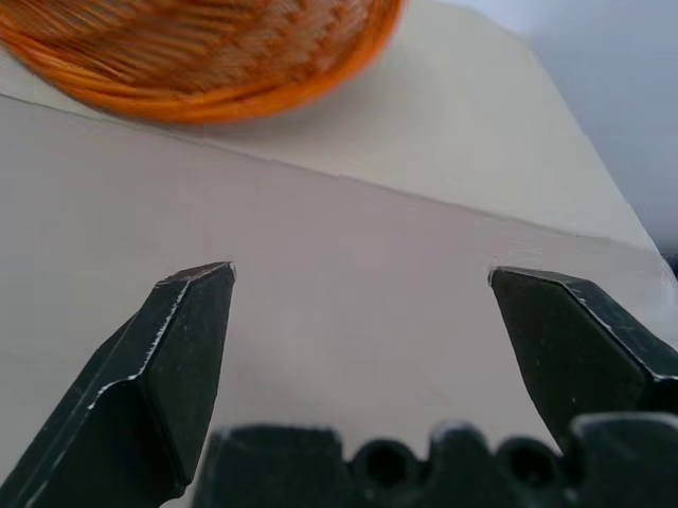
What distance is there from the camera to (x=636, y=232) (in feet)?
1.22

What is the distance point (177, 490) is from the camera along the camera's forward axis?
0.218 feet

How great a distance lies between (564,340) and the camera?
0.242 ft

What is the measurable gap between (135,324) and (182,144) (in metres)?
0.19

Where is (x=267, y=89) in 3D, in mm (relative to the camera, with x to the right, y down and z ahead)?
(-38, -94, 241)

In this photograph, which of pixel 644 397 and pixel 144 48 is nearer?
pixel 644 397

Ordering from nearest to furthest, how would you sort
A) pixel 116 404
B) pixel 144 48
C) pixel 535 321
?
pixel 116 404, pixel 535 321, pixel 144 48

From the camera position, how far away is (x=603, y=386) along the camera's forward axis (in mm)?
65

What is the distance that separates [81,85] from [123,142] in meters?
0.04

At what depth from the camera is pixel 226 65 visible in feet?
0.73

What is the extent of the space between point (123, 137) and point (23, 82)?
0.199 ft

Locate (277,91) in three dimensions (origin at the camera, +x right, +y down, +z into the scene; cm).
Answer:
(-3.3, -9.5, 24.6)

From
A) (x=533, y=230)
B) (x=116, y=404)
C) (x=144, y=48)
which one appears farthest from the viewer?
(x=533, y=230)

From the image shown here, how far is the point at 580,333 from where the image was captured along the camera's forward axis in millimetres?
70

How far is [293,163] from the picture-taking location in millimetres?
259

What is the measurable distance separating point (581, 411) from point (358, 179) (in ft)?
0.71

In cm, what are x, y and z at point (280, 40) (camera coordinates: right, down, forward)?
(-2.9, -11.6, 22.9)

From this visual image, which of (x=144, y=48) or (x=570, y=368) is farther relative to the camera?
(x=144, y=48)

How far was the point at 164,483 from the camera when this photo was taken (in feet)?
0.21

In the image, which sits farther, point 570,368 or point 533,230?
point 533,230

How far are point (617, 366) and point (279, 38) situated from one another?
0.740ft

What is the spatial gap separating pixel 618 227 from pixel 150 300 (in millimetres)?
411

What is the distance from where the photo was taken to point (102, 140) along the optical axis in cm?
21.9
